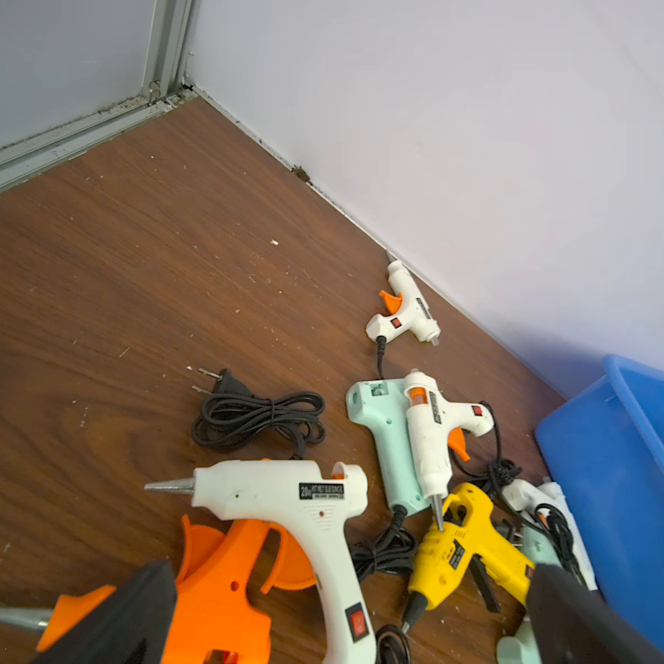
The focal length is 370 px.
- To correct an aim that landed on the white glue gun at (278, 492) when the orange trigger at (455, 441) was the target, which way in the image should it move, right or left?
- right
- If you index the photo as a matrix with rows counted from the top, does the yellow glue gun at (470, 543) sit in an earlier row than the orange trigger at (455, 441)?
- no
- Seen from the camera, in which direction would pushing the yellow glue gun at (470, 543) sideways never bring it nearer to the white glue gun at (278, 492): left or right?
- right
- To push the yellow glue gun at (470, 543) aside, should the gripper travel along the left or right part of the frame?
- right
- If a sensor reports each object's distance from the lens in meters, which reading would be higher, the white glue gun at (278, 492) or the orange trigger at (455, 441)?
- the orange trigger
